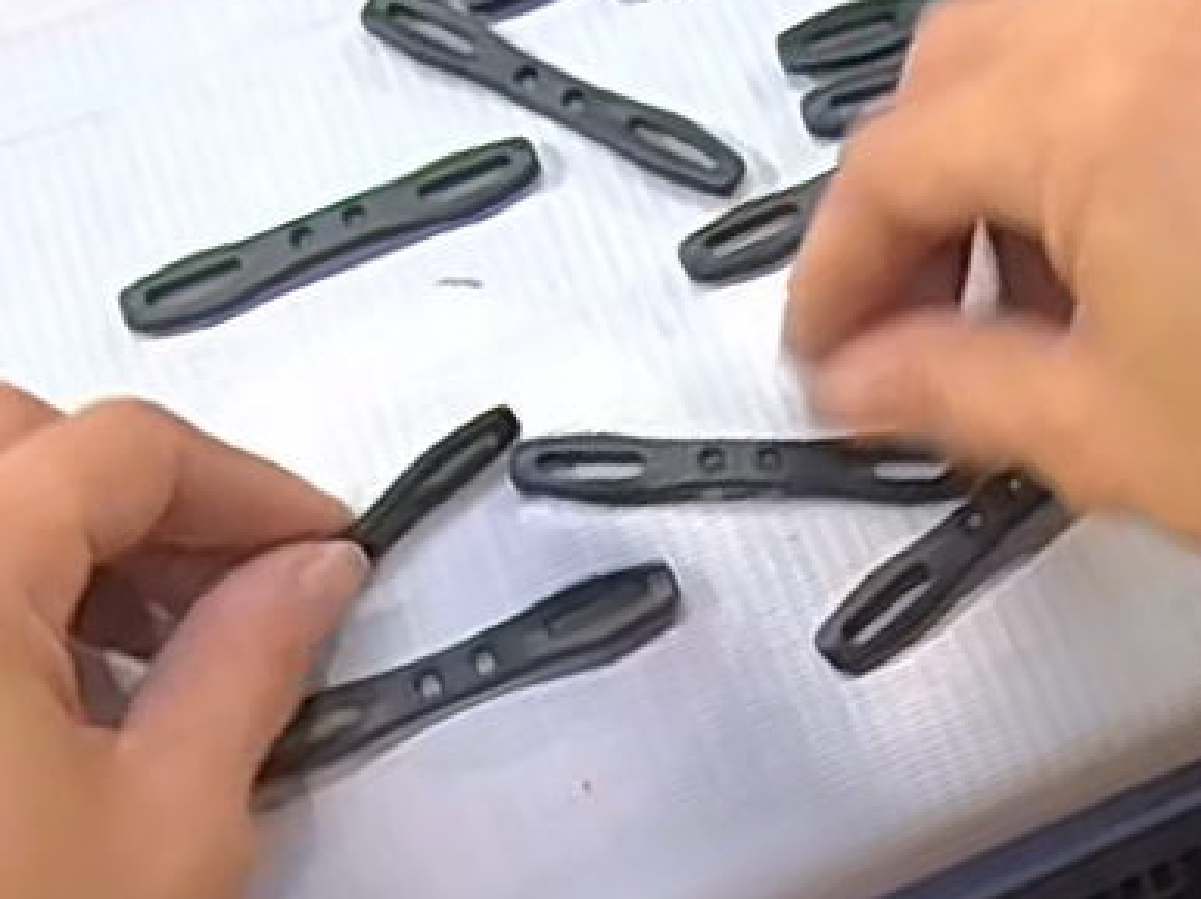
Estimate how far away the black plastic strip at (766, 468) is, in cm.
29.2
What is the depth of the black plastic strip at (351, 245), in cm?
30.6
